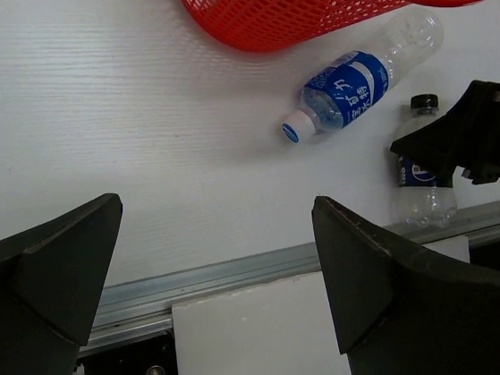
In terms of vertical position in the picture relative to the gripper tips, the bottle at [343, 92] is further up.
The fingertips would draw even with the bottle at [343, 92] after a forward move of 19.1 centimeters.
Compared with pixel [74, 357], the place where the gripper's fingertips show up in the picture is higher.
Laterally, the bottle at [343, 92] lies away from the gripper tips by 11.7 centimeters to the right.
